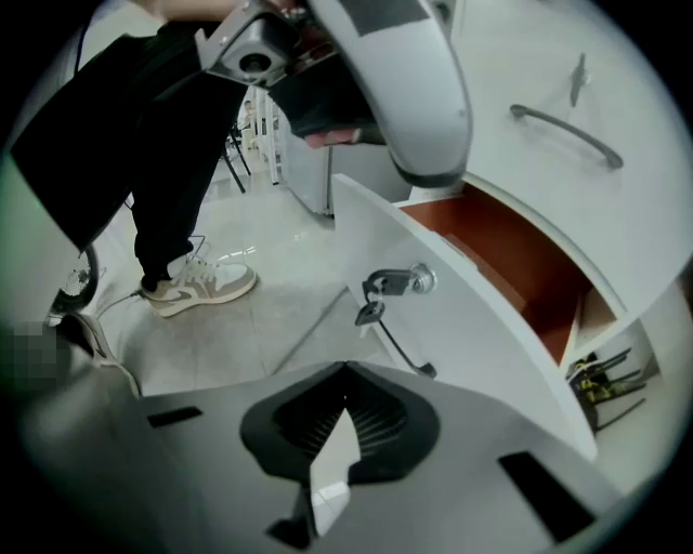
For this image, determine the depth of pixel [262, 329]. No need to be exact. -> about 28 centimetres
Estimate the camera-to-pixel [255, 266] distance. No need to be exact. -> about 39 centimetres
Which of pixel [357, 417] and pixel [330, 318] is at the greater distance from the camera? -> pixel [330, 318]
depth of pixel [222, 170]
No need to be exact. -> about 122 centimetres
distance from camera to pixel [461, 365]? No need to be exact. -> about 9 centimetres
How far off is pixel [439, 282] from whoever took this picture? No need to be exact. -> about 10 centimetres
